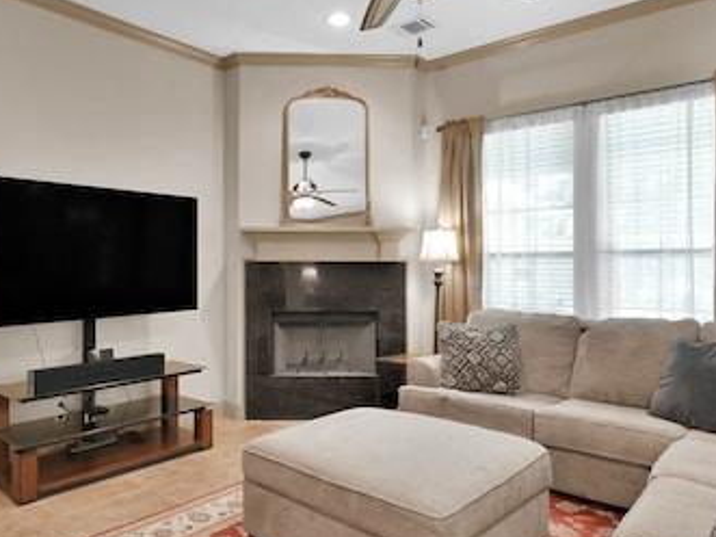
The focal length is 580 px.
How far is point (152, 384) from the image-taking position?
13.4 ft

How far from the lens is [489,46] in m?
4.60

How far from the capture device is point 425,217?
16.2 feet

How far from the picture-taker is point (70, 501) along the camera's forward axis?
9.34 feet

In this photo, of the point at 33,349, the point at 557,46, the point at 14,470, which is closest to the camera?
the point at 14,470

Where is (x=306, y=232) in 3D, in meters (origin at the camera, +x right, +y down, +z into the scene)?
(-0.44, -0.28, 4.56)

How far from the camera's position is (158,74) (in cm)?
412

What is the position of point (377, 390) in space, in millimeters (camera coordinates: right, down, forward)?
(117, 960, 4593)

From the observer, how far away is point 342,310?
4.65 metres

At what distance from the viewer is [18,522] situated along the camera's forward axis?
2.58 metres

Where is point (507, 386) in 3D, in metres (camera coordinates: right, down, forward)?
(0.87, 0.72, 3.67)

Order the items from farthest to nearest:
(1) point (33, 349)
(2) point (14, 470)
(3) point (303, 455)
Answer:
(1) point (33, 349) → (2) point (14, 470) → (3) point (303, 455)

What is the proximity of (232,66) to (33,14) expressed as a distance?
157 cm

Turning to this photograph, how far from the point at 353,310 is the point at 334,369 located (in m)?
0.51

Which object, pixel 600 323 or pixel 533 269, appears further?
pixel 533 269

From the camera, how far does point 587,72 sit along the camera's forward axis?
14.0 feet

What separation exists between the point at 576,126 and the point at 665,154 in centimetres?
58

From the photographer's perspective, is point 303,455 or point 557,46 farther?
point 557,46

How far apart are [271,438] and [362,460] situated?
46 cm

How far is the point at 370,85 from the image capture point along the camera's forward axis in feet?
15.6

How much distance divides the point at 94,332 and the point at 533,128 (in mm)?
3424

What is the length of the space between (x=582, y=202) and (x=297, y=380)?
2.45 m

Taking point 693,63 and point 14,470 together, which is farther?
point 693,63
